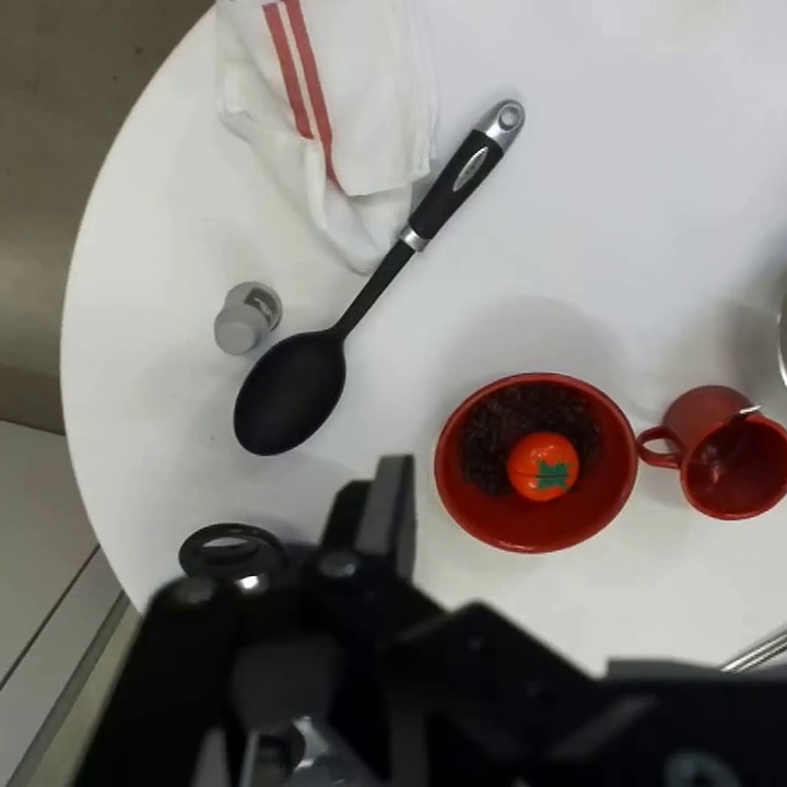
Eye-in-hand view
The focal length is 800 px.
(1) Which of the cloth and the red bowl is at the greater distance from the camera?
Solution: The red bowl.
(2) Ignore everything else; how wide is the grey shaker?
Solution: 0.042 m.
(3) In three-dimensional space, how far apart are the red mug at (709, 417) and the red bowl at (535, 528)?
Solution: 0.172 m.
